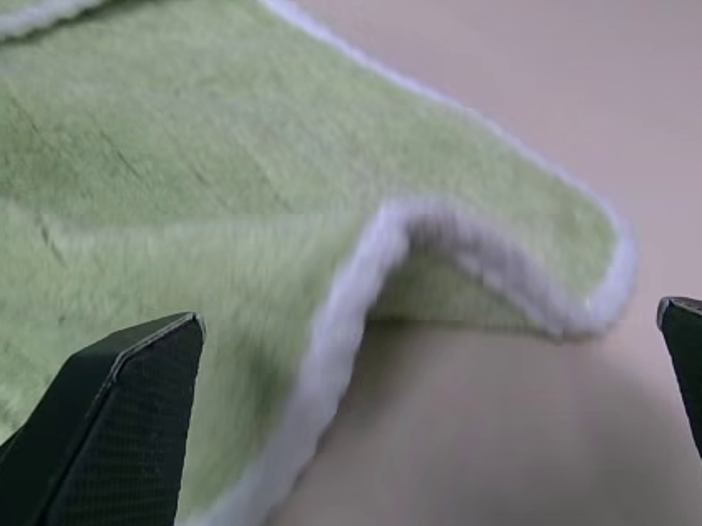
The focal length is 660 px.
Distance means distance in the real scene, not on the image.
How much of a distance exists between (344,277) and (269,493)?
0.045 metres

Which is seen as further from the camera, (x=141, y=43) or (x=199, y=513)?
(x=141, y=43)

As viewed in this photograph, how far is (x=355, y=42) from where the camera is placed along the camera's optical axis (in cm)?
25.7

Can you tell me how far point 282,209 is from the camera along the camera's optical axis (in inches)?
6.84

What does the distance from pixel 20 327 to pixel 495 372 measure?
10.9cm

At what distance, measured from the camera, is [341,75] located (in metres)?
0.225

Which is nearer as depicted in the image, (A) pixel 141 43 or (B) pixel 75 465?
(B) pixel 75 465

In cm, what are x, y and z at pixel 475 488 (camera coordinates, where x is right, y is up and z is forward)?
(2.6, -4.7, 13.3)

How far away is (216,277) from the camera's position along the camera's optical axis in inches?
5.92

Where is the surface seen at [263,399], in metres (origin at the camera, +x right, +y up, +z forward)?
(-0.018, -0.028, 0.135)

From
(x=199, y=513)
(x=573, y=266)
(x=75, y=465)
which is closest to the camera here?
(x=75, y=465)

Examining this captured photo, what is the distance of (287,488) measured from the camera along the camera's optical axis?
0.425 feet

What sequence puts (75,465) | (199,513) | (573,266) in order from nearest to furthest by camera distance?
(75,465)
(199,513)
(573,266)

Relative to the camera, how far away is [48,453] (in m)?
0.062

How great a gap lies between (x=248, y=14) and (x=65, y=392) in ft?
0.673

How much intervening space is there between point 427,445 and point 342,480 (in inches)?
0.78

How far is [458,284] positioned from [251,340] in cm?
5.2

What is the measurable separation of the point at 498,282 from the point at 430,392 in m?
0.033

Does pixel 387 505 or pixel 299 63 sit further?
pixel 299 63

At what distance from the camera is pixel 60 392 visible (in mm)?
71

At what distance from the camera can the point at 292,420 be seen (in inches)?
5.19

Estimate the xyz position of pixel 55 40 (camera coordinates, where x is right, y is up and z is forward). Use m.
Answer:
(-0.099, 0.075, 0.225)

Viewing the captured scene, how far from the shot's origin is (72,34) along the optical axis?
229 mm
